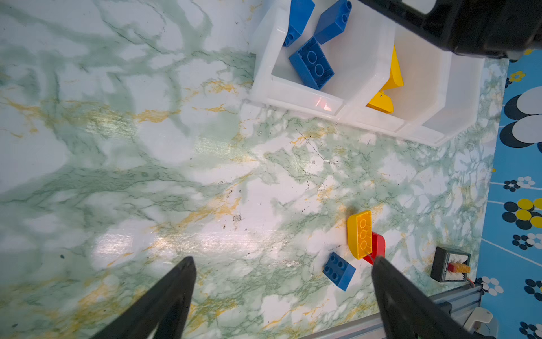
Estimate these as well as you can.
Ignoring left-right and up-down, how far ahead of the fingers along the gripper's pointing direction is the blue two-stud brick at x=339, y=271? Approx. 10.6 centimeters
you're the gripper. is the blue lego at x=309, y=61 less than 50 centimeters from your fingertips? Yes
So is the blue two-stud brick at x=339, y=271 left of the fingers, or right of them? Right
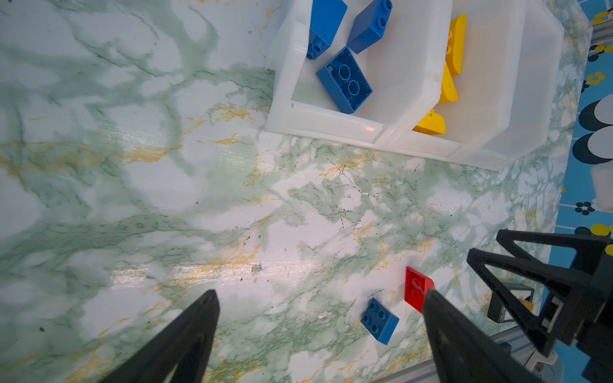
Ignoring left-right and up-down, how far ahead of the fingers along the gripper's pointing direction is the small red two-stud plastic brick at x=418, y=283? Approx. 13.3 centimeters
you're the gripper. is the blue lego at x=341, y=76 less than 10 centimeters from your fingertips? No
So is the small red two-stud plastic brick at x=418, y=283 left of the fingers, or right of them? Right
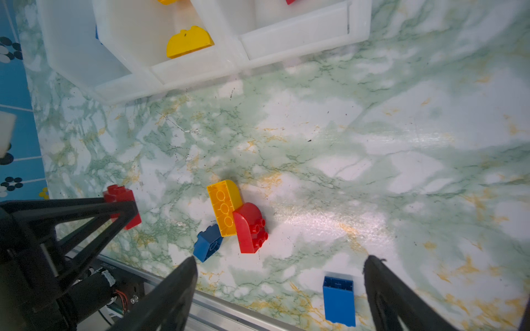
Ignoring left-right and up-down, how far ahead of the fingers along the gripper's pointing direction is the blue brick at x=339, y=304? Approx. 5.0 centimeters
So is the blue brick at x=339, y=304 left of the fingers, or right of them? Right
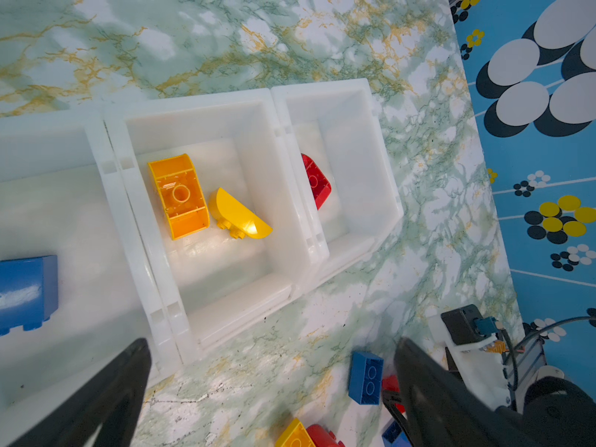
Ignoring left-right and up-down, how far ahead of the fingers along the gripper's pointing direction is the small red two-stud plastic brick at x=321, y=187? Approx. 20.3 centimeters
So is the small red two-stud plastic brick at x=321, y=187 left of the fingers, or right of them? Right
